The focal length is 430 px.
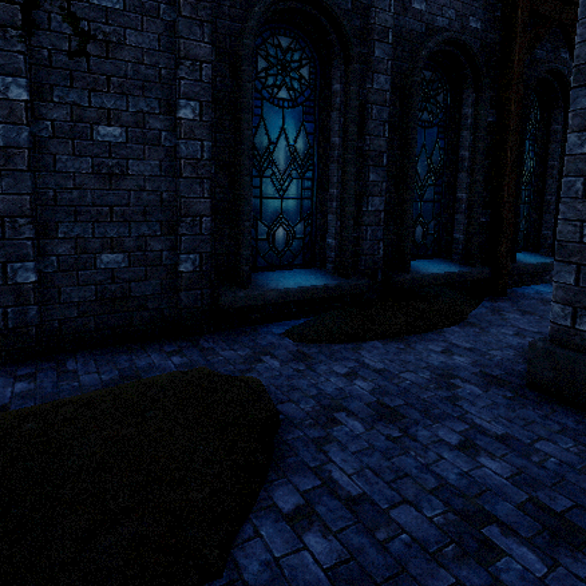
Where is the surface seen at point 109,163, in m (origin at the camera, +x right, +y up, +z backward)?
(-2.17, 1.55, -4.93)

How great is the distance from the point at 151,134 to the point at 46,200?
1405 mm

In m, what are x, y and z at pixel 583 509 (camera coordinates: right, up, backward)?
(1.83, -1.33, -2.84)

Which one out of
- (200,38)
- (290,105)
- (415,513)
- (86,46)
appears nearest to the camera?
(415,513)

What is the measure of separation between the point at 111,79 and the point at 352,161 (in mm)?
3403

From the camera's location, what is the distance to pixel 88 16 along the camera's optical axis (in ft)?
14.7

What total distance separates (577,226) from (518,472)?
227 centimetres

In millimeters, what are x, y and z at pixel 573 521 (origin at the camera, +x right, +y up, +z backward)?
(1693, -1350, -2743)

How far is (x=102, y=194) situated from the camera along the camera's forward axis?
497 centimetres

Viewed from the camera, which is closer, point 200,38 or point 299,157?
point 200,38

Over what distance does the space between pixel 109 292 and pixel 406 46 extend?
594 centimetres

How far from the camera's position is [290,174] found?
656cm

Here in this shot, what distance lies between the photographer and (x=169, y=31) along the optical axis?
16.0 ft

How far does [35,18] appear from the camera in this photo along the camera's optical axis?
14.0 feet

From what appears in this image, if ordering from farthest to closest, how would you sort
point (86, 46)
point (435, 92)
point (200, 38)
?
point (435, 92) → point (200, 38) → point (86, 46)

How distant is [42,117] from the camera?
450cm

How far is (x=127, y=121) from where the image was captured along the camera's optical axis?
4912 mm

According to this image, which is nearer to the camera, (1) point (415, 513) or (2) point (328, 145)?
(1) point (415, 513)

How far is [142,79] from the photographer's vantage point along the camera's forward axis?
16.0 ft

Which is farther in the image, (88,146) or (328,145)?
(328,145)

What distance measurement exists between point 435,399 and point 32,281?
4.42m

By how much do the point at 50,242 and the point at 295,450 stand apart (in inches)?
140

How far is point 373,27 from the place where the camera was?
618cm
